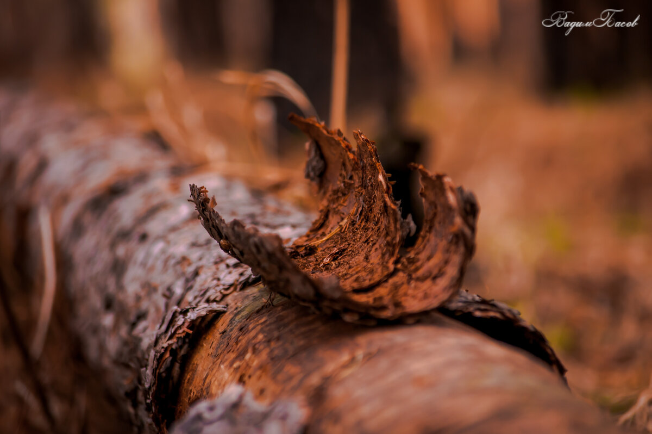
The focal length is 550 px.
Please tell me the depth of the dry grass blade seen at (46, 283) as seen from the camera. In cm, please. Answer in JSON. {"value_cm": 33.9}
